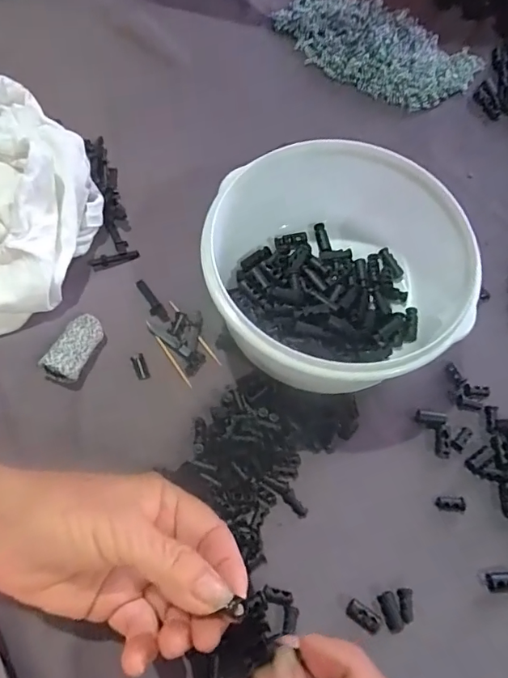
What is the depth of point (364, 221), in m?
0.28
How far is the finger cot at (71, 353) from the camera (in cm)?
32.3
